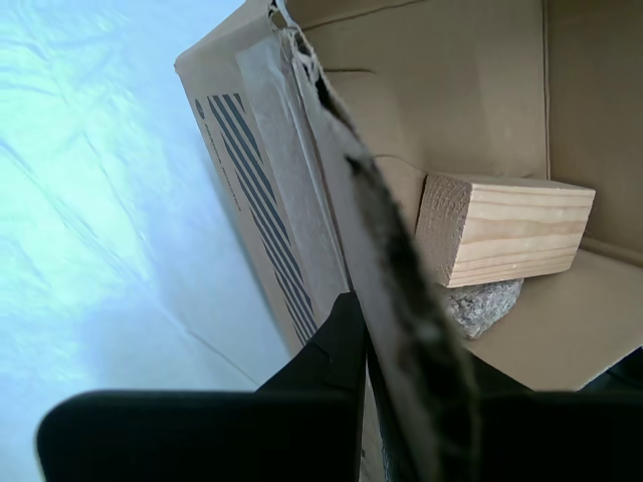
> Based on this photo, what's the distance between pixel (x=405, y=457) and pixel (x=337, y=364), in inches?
1.0 inches
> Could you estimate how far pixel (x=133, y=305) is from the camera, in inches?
9.3 inches
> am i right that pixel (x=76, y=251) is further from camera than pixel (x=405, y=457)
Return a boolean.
true
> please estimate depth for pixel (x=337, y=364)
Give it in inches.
2.6 inches
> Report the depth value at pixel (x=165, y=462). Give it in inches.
1.4 inches
